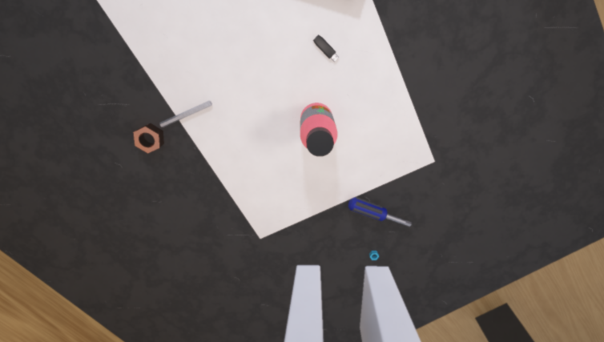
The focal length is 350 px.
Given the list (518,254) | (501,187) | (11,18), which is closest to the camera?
(11,18)

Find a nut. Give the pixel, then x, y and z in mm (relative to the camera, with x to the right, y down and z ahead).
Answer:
(146, 144), at (-209, -36, 469)

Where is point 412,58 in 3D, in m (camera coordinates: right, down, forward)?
(0.138, -0.140, 0.432)

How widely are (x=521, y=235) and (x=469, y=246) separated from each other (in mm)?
81

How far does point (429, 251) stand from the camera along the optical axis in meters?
0.554

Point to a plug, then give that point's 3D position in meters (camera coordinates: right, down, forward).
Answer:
(325, 48), at (0.029, -0.149, 0.422)

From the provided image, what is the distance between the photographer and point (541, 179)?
1.645 feet

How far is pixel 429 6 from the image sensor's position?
1.338 feet

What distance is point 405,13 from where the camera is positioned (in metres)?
0.411

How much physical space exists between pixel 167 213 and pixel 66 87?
0.211 metres

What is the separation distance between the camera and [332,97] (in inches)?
17.77

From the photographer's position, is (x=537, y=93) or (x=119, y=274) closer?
(x=537, y=93)

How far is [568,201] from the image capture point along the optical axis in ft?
1.694

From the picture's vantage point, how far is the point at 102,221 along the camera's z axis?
53.0 centimetres

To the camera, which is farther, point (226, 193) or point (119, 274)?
point (119, 274)

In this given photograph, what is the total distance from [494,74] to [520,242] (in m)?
0.278

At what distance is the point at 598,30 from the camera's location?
1.371ft

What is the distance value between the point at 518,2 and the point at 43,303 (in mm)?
800

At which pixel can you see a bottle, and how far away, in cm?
(318, 129), 37.2 cm

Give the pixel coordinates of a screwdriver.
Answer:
(373, 211)

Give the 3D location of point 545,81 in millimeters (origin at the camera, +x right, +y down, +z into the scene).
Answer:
(314, -116, 443)
